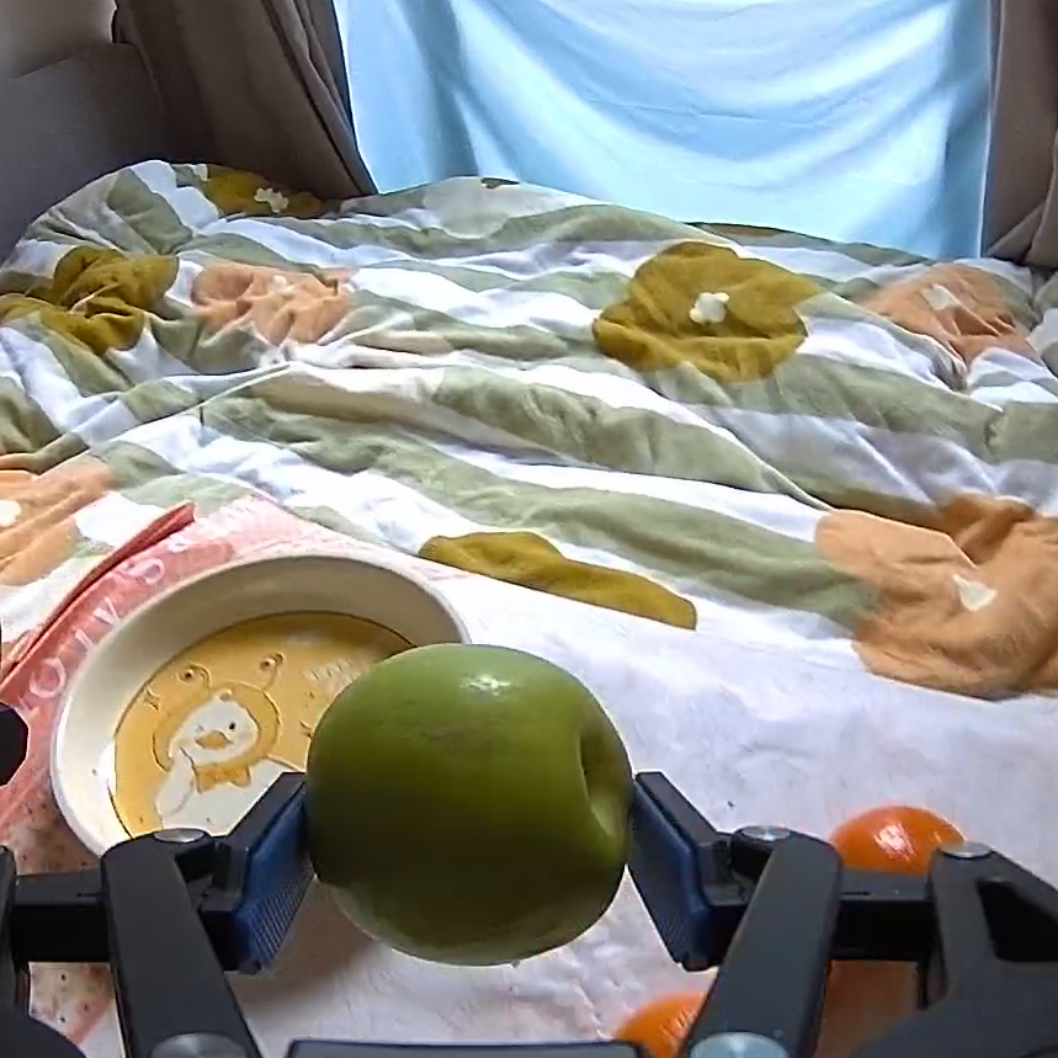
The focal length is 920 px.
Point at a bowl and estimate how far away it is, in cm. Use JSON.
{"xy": [269, 686], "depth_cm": 43.5}
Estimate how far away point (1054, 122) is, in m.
0.899
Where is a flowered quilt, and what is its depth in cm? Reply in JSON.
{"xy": [988, 480], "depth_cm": 73.8}
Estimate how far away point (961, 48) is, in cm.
108.8
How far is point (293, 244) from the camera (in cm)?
132.4
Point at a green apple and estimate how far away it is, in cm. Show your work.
Pixel: (467, 775)
Endpoints: (306, 794), (627, 815)
Apparent size = sqrt((627 - 306)^2 + (815 - 794)^2) = 322 px
Real size: about 4.5 cm
Distance = focal length * real size / apparent size = 920 * 4.5 / 322 = 12.9 cm
